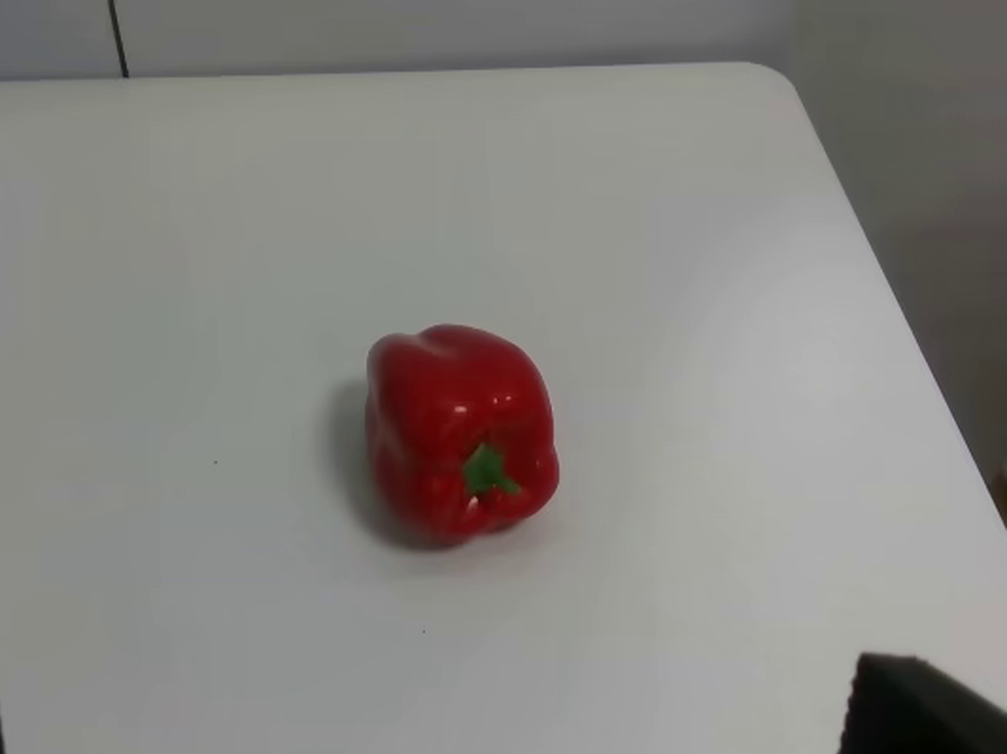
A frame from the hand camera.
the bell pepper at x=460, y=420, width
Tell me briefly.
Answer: That'd be about 72mm.
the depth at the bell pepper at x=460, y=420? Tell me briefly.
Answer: That's 417mm.
